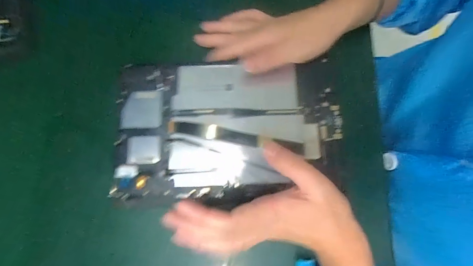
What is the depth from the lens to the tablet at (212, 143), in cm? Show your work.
Edges: (115, 140), (343, 134)
True span parallel to the image plane ≈ 24.7 cm
Apparent span = √((343 − 115)² + (140 − 134)²) = 228 px
Focal length ≈ 270 px
Distance from the camera = focal length × true span / apparent span = 270 × 24.7 / 228 = 29.2 cm
